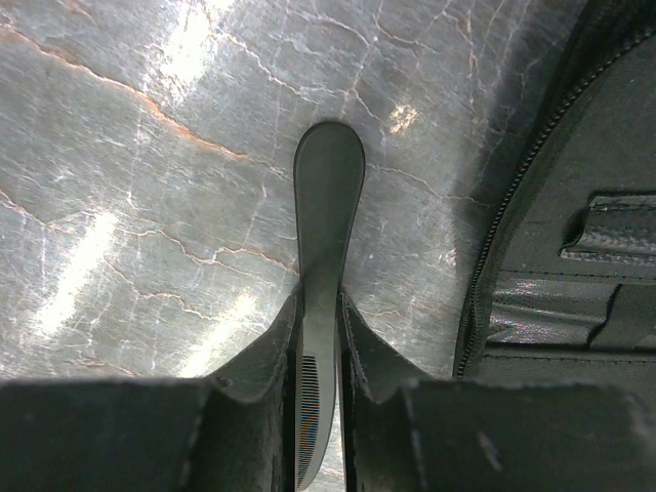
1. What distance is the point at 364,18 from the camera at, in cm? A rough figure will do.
The depth is 10 cm.
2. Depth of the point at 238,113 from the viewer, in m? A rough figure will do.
Estimated at 0.11 m.
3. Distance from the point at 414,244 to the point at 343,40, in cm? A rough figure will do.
About 7 cm.
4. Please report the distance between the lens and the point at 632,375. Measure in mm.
Close to 155 mm.
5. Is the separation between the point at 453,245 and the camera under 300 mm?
yes
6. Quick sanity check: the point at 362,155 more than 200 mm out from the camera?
no
